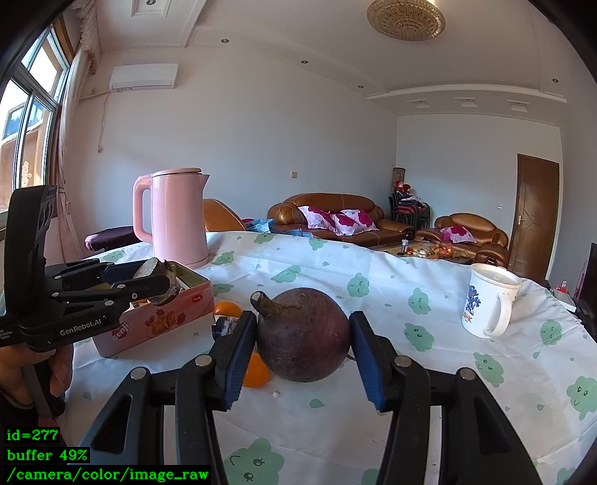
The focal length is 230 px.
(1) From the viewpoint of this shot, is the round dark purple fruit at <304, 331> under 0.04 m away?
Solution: No.
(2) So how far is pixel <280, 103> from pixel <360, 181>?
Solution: Estimated: 1.93 m.
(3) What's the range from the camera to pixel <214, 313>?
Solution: I'd estimate 0.28 m.
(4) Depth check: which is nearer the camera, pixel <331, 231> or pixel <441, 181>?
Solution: That would be pixel <331, 231>.
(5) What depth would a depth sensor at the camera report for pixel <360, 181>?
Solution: Depth: 3.77 m.
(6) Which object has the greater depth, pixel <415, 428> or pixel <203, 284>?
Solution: Pixel <203, 284> is deeper.
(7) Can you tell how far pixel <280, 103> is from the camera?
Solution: 2.59 m.
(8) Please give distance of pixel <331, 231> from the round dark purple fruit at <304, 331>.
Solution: The distance is about 2.51 m.
